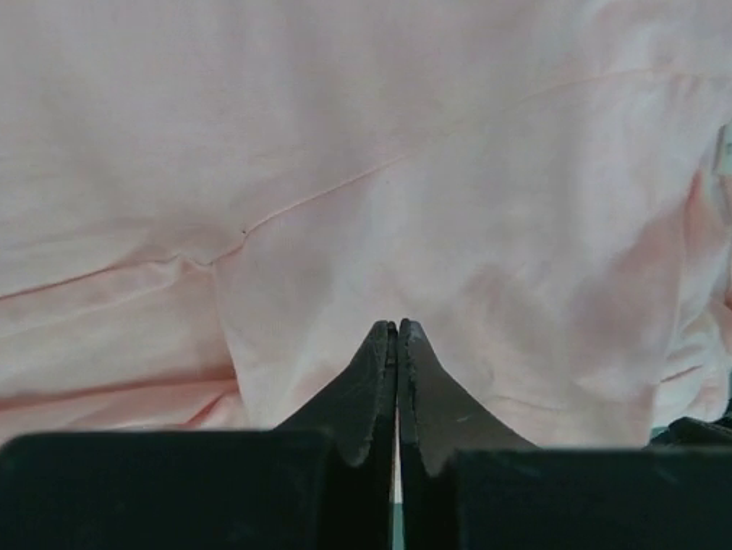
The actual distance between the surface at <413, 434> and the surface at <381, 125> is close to 4.5 inches.
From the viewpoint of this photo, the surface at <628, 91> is 7.8 inches away.
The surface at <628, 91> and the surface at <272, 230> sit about 5.3 inches from each other.
